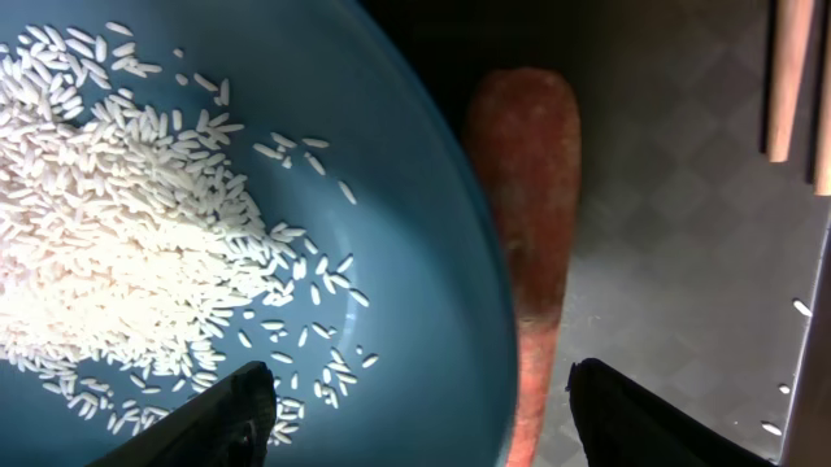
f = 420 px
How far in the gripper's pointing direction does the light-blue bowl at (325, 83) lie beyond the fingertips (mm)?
Looks like 39 millimetres.
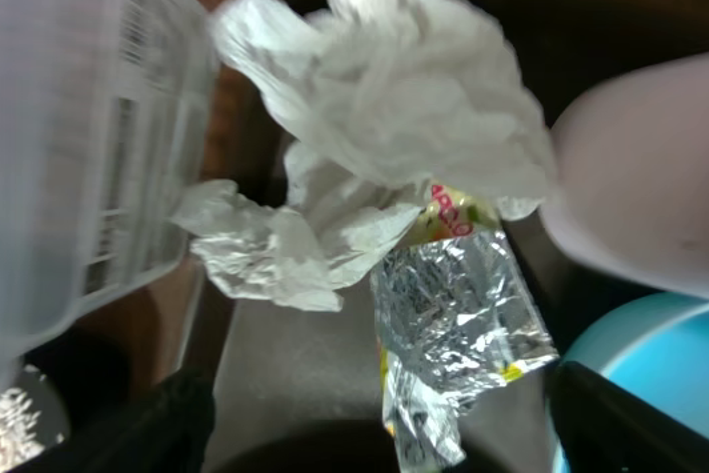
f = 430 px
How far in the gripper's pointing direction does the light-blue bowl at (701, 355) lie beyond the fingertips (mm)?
Looks like 46 millimetres.
